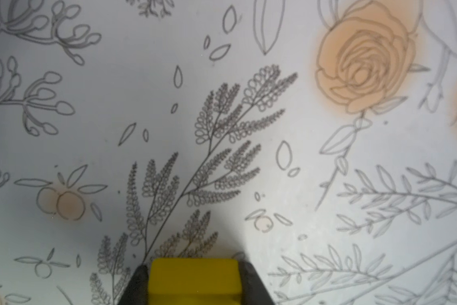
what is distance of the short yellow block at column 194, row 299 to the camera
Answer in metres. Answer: 0.082
